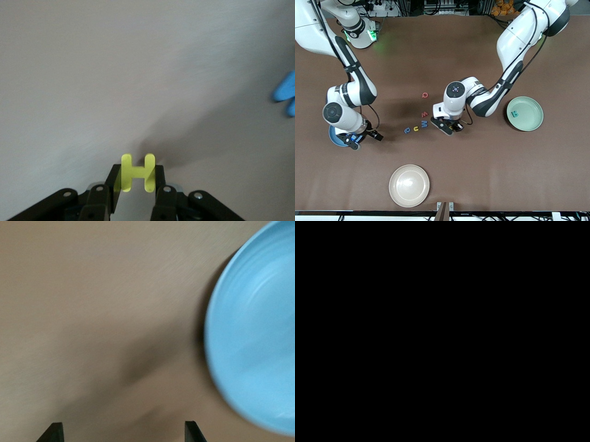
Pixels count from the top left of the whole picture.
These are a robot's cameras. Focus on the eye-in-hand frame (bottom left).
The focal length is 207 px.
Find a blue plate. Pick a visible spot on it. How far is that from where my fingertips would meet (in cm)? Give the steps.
Where the fingertips would meet: pixel (124, 424), depth ≈ 16.4 cm
Blue plate: pixel (254, 354), depth ≈ 19.9 cm
Ahead = object depth - fingertip depth = 19.9 - 16.4 = 3.5 cm
Right of the fingertips ≈ 12.3 cm
Down from the fingertips ≈ -5.5 cm
Distance = sqrt(ahead^2 + right^2 + down^2) = sqrt(3.5^2 + 12.3^2 + (-5.5)^2) = 13.9 cm
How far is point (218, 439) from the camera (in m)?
0.220
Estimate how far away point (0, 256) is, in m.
0.193
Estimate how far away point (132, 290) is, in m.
0.196
